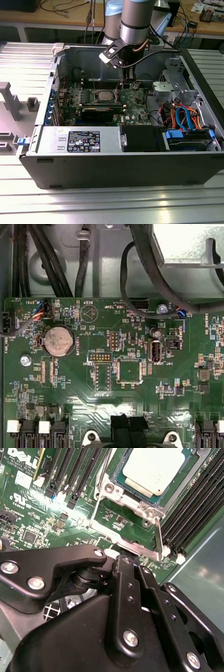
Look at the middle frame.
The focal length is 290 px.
Question: How wide is the coin battery located at x=58, y=341 where the fingers would close on it? I need it in cm. Answer in a sentence.
Answer: The estimated width of the coin battery located at x=58, y=341 is 2.1 cm.

Question: Looking at this photo, what's the depth of the coin battery located at x=58, y=341? I need it in cm. Answer in a sentence.
Answer: The range from the camera to the coin battery located at x=58, y=341 is 19.8 cm.

